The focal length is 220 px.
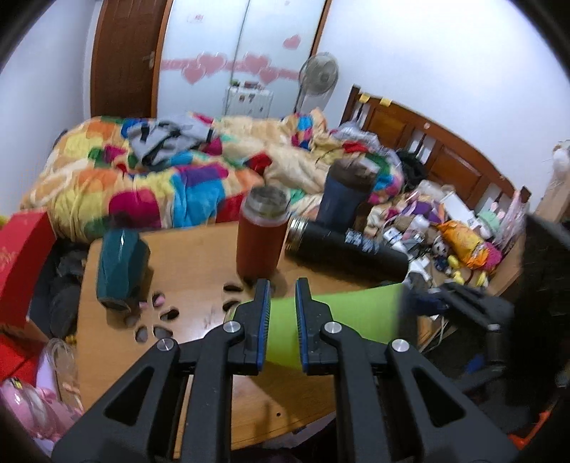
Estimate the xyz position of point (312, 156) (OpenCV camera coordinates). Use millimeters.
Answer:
(115, -319, 900)

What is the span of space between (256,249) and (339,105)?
1908 mm

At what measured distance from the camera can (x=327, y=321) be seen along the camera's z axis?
8.7 cm

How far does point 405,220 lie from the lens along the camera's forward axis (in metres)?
0.829

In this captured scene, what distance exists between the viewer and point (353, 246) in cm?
32.5

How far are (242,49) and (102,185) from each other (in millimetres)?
1951

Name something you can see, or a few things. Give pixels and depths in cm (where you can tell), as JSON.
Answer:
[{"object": "teal cup", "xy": [121, 267], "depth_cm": 19.9}, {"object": "black bottle", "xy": [349, 249], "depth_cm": 32.4}, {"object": "colourful quilt", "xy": [160, 171]}, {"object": "dark blue bottle", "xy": [344, 192], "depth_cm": 32.9}, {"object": "wooden table", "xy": [200, 256], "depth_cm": 31.7}, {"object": "red-brown flask", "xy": [262, 235], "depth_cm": 25.0}]

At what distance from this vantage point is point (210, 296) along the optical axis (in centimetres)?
26.9

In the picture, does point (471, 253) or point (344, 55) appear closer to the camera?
point (471, 253)

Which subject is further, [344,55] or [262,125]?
[344,55]

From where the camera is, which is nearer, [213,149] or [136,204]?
[136,204]

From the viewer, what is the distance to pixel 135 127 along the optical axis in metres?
0.627

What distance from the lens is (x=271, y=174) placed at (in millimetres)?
687

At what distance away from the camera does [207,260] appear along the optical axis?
1.037 ft

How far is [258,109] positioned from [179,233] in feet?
5.346

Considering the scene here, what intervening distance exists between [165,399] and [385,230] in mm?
901

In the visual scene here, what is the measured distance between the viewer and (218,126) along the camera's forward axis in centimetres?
102.1

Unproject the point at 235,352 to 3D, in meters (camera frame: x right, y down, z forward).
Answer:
(-0.019, 0.045, 0.071)
